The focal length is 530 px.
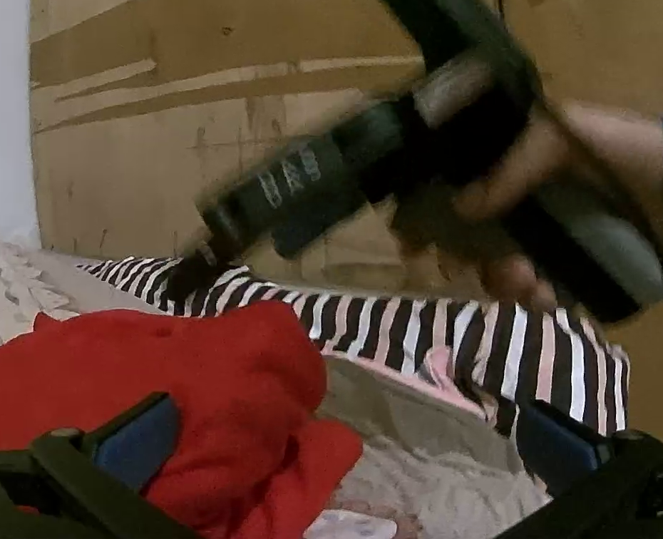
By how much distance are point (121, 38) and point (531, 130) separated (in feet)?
3.77

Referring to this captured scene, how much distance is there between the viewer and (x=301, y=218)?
0.635 feet

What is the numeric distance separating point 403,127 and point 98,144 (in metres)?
1.19

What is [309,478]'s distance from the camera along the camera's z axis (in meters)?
0.23

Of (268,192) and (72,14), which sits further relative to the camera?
(72,14)

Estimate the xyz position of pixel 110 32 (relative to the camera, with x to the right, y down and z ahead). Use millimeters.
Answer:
(-529, -562, 1089)

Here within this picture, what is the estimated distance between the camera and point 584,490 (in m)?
0.07

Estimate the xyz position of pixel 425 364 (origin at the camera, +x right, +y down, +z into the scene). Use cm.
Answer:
(8.2, 8.4, 45.7)

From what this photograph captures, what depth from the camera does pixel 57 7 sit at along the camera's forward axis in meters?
1.20

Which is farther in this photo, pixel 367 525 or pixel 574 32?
pixel 574 32

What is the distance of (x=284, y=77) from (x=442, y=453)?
2.443 feet

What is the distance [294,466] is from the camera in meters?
0.24

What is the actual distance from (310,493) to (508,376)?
0.26 m

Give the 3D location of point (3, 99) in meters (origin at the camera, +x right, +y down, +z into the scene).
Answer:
(-0.963, -0.497, 1.273)

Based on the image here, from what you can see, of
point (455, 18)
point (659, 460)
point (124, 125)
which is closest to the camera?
point (659, 460)

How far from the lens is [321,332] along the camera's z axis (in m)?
0.56

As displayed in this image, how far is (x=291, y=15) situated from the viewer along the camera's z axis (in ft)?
2.72

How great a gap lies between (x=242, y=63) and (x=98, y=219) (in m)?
0.60

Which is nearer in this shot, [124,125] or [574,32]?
[574,32]

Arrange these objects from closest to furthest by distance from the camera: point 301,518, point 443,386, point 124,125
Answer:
point 301,518
point 443,386
point 124,125

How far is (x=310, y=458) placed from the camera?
240 mm

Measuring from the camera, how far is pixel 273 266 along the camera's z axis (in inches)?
37.93

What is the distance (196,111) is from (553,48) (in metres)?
0.67
